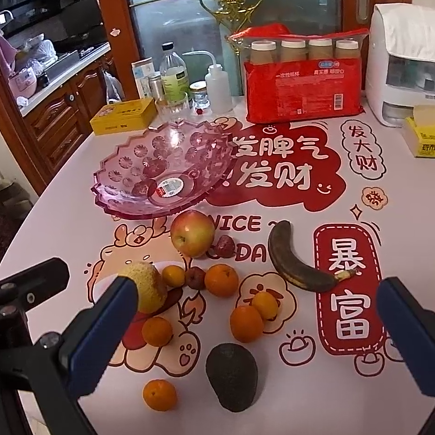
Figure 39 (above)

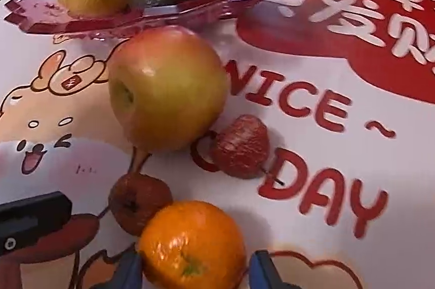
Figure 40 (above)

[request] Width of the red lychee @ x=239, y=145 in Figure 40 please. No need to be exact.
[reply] 3 cm
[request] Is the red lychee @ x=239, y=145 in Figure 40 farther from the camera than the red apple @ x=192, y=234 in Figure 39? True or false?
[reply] false
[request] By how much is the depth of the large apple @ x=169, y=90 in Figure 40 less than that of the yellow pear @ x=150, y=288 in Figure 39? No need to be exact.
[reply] 19 cm
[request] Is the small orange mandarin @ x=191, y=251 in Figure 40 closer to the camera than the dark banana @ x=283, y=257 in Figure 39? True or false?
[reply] true
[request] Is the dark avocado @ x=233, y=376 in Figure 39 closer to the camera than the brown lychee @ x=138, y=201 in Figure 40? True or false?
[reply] false
